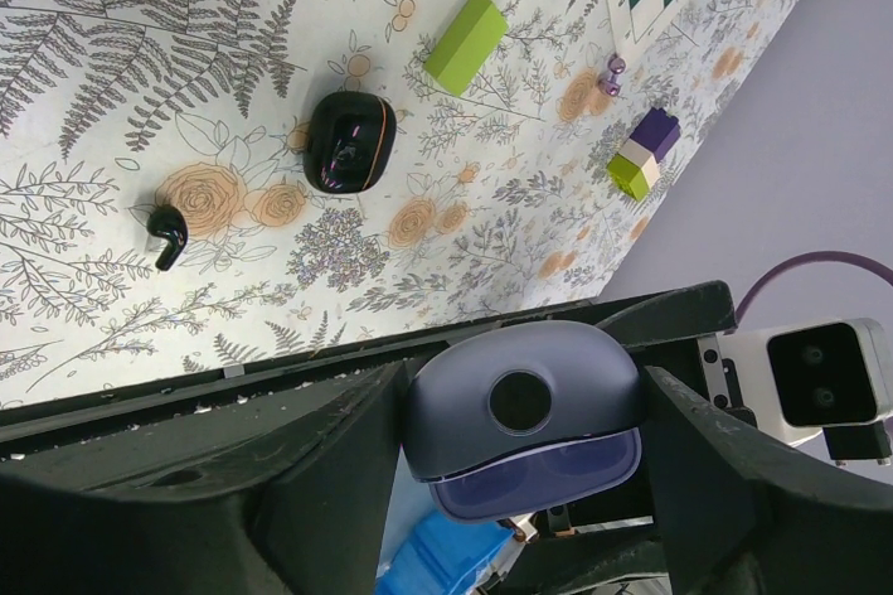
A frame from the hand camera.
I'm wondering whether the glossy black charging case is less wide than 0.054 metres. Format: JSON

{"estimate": true}

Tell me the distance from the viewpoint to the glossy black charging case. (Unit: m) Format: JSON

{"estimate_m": 0.257}

